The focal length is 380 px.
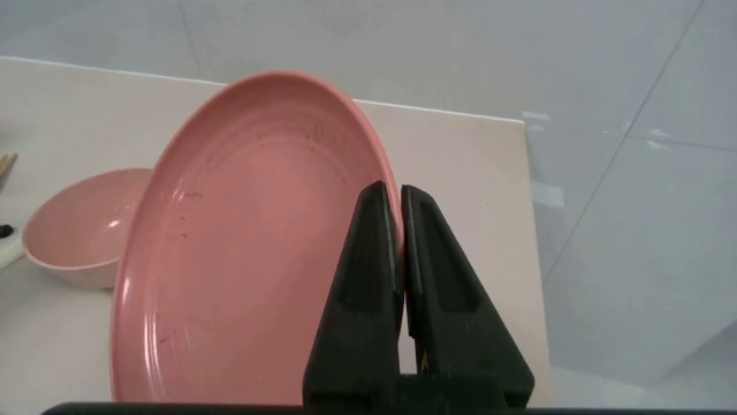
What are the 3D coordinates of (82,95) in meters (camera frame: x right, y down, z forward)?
(-0.552, -0.214, 0.733)

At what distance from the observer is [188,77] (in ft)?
2.478

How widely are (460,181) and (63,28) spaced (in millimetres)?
828

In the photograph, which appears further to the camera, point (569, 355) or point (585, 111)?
point (569, 355)

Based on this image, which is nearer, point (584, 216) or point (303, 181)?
point (303, 181)

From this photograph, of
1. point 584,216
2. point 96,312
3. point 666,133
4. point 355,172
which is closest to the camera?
point 355,172

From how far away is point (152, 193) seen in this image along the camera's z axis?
0.209 metres

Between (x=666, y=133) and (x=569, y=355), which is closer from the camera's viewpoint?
(x=666, y=133)

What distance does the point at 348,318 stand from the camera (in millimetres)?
82

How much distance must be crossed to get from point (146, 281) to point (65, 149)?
1.776ft

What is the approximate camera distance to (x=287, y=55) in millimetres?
672

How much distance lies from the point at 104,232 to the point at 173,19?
443mm

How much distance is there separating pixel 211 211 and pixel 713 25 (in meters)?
0.671

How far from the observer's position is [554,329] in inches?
38.78

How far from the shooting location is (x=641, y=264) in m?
0.800

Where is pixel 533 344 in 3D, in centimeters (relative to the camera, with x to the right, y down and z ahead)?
(16.8, 13.9, 37.4)

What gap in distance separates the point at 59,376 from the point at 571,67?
0.733 m

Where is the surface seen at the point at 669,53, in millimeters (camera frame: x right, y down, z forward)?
(435, -216, 534)

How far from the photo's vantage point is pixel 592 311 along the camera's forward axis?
36.41 inches

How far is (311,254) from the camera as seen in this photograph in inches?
6.50

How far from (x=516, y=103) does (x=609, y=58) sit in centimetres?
14.1

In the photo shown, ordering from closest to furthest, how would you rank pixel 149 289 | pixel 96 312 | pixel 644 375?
pixel 149 289 < pixel 96 312 < pixel 644 375

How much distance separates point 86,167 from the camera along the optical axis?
0.561m
